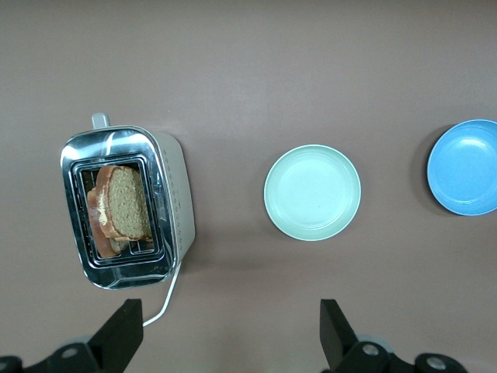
Q: If you faced the camera, which of your ears, right or left, would be farther from the bread slice at (123,219)?
A. left B. right
A: A
Q: Would you need to subtract from the bread slice at (123,219)'s x-coordinate to reach the centre's x?
A. no B. yes
A: A
